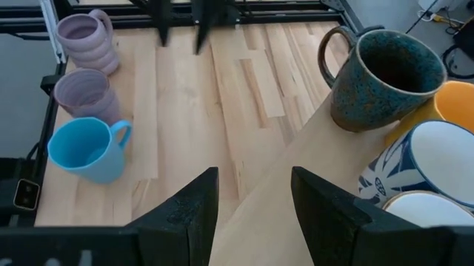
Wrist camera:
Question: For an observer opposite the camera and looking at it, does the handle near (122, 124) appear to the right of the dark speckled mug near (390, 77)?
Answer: yes

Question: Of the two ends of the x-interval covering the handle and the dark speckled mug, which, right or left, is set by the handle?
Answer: left

